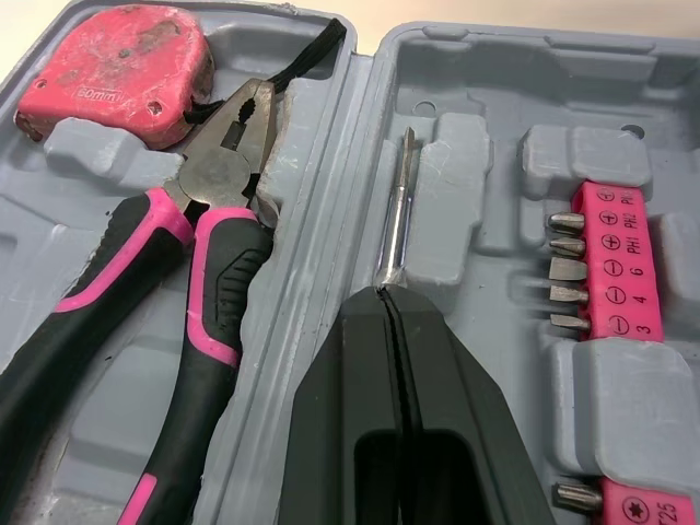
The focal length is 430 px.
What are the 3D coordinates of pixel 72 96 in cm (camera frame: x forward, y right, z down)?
(14.5, -9.6, -5.7)

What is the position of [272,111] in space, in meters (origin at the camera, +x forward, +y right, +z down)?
(0.144, -0.027, -0.051)

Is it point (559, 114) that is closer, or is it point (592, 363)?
point (592, 363)

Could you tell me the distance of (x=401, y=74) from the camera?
150 millimetres

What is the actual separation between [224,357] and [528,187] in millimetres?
94

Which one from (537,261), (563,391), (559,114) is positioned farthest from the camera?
(559,114)

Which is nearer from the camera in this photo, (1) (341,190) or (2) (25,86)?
(1) (341,190)

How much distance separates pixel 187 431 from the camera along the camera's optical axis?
9.3 cm

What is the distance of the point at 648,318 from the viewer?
0.329 feet

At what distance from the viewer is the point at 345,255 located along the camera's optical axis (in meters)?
0.11

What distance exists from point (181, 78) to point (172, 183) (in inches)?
1.72

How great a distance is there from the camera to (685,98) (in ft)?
0.45

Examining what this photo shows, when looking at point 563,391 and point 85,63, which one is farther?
point 85,63

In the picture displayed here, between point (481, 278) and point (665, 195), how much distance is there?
62 mm

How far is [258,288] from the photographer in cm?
11.0

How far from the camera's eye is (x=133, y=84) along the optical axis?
0.15 m

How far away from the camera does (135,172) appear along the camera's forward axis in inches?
5.29

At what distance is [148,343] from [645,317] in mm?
122

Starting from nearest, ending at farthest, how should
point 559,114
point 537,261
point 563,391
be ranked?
1. point 563,391
2. point 537,261
3. point 559,114

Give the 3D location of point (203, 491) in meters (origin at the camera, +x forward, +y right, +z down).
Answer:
(0.089, -0.031, 0.048)

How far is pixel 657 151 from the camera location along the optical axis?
0.438 ft

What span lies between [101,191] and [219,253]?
0.177 ft

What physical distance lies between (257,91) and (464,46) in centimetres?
7.2
